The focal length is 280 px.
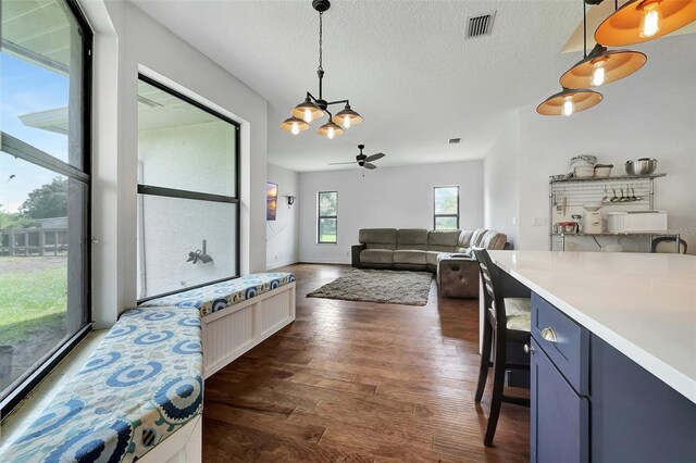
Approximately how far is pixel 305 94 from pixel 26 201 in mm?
2738

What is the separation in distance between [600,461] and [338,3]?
2.53m

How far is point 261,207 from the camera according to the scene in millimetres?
3232

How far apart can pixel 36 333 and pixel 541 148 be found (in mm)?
4768

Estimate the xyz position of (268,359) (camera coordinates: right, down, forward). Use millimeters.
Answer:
(-625, 999, 2227)

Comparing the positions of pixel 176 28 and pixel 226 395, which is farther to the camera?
pixel 176 28

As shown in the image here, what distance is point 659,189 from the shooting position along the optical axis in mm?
3324

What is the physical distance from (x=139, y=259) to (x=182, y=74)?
1496 mm

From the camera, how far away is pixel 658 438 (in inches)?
22.1

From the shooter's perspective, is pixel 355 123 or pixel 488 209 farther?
pixel 488 209

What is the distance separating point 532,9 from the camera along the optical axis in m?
1.97

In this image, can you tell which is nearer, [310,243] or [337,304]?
[337,304]

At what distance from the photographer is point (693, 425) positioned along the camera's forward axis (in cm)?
50

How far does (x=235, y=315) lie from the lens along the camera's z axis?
223 centimetres

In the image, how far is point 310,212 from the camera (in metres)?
8.19

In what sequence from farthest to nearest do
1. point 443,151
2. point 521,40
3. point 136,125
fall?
point 443,151, point 521,40, point 136,125

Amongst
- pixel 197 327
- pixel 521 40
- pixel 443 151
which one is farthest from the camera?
pixel 443 151

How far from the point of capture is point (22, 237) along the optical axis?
1102 millimetres

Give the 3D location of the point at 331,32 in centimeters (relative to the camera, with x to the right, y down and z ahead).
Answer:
(-13, -156, 222)

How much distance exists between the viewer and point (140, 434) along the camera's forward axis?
769 mm

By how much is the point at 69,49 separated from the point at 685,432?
2.64m

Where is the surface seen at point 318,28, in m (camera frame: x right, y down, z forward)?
(-0.23, -1.55, 2.18)

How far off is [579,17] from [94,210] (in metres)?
3.49
